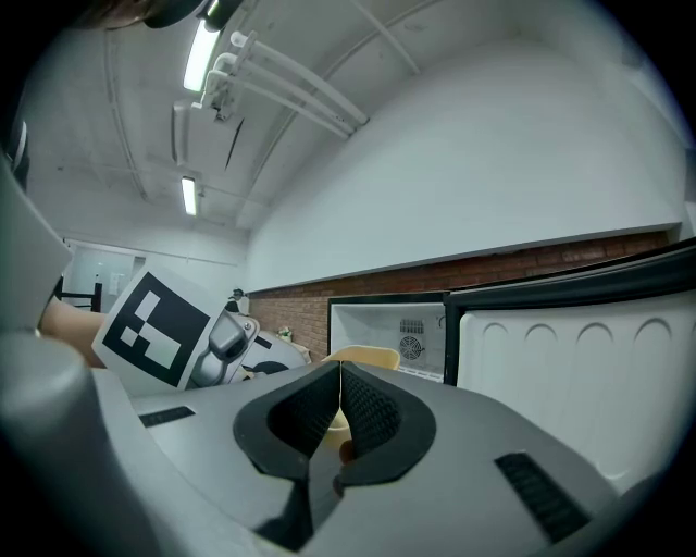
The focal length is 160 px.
Give me the depth of the point at 356,239. I need it in cm.
About 109.9 cm.
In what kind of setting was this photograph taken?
It was taken indoors, in a room with white walls, a strip of brickwork and a white ceiling.
The point at 339,261 is how far from the camera? I need it in cm.
About 119.4 cm.
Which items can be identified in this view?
The view includes a black-and-white square marker, dark gripper fingers, an open white appliance with a fan grille, ceiling lights and white pipes.
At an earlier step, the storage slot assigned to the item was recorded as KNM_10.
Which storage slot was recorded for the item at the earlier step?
The storage slot recorded for the item was KNM_10.
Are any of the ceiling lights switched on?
Yes, they are lit.
How much distance separates the camera from the point at 374,260? I need it in cm.
About 97.0 cm.
Is it the case that the point at 313,135 lies farther from the camera than the container at pixel 372,356? (Y/N)
Y.
